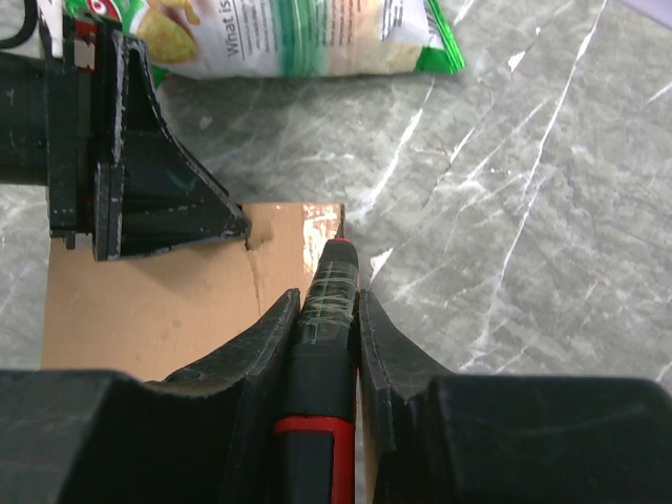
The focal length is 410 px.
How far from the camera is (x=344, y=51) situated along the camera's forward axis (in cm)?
28.3

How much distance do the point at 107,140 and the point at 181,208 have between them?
0.051 m

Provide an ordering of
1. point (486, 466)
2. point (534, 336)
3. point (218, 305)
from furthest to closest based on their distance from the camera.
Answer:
point (534, 336) > point (218, 305) > point (486, 466)

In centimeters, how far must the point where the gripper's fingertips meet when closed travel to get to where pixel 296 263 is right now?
10.1

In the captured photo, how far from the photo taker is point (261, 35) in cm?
25.5

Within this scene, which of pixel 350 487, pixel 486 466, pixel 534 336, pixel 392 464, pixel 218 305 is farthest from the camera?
pixel 534 336

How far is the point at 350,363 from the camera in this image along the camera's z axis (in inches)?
4.37

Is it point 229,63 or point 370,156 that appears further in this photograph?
point 370,156

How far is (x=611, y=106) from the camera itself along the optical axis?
0.322 meters

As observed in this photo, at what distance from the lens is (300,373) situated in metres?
0.105

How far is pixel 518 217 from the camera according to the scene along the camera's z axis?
0.312m

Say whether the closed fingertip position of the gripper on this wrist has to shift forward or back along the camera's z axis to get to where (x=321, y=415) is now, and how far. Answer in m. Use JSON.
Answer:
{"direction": "back", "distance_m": 0.053}

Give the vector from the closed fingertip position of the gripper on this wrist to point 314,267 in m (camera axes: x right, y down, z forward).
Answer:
(-0.012, -0.008, 0.097)

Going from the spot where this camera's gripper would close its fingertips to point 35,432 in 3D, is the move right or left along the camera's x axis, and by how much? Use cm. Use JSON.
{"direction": "left", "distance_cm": 1.8}

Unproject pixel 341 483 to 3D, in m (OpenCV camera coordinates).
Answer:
(0.000, 0.050, 0.087)

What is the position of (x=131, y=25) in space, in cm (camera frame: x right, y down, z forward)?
(-12.1, -12.8, 23.4)

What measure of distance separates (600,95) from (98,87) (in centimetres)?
34.6

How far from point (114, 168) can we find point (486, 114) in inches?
10.49

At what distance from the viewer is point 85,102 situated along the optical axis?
0.175 m

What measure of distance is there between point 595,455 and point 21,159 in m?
0.216

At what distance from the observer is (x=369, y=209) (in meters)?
0.316

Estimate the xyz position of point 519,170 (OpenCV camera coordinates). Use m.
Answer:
(0.135, -0.061, 0.317)

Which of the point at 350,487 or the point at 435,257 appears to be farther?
the point at 435,257

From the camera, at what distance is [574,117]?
0.321 m

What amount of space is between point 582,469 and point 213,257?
24.2 cm

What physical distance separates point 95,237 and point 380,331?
151 mm

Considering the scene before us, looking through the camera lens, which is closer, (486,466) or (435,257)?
(486,466)
